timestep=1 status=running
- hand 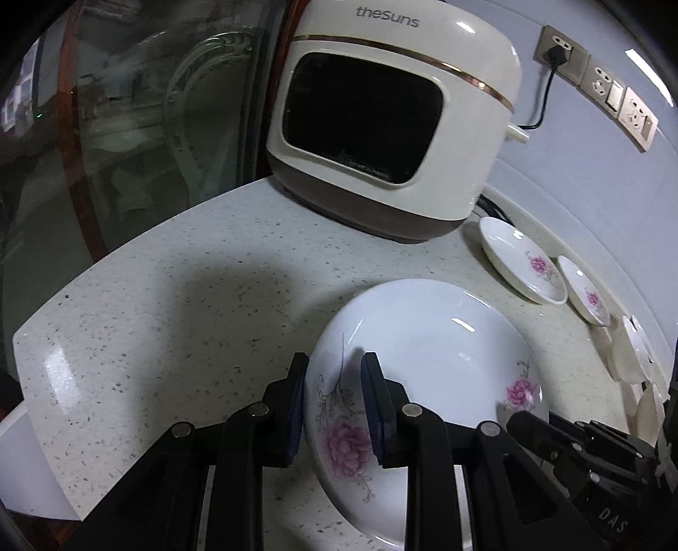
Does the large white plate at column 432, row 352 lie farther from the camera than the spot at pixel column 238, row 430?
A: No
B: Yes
B: Yes
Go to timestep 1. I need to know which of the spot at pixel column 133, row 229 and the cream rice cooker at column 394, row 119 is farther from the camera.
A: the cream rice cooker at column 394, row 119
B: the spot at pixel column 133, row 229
B: the spot at pixel column 133, row 229
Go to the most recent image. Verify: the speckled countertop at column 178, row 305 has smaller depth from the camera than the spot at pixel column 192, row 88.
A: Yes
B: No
A: Yes
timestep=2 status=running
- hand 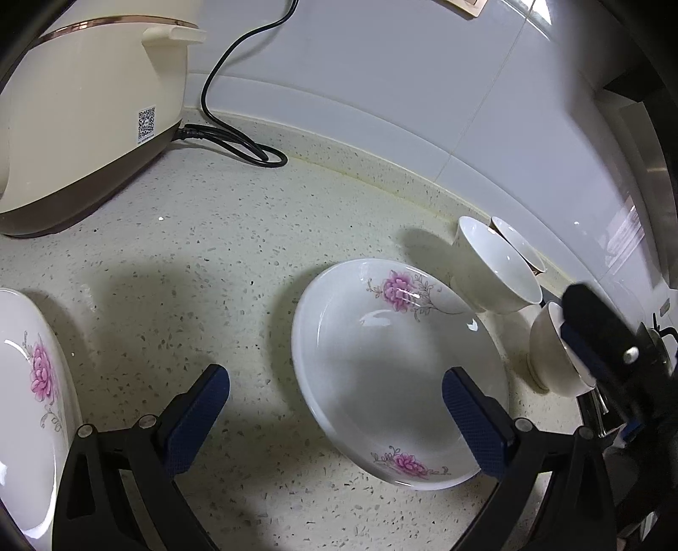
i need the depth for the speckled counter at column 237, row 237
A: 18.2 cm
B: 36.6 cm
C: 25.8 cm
A: 18.2 cm
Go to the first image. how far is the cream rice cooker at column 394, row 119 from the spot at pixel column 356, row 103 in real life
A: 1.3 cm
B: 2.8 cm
B: 2.8 cm
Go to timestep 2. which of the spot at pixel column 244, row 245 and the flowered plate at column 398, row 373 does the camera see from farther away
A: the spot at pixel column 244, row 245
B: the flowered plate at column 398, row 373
A: the spot at pixel column 244, row 245
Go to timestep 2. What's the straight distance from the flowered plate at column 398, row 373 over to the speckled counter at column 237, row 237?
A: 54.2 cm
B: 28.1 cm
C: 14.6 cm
C: 14.6 cm
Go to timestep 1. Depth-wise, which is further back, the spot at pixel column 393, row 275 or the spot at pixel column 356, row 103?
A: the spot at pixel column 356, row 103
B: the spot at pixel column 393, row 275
B: the spot at pixel column 393, row 275
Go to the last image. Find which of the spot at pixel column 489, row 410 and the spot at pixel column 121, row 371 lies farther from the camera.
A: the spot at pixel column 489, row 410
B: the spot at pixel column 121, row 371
B: the spot at pixel column 121, row 371
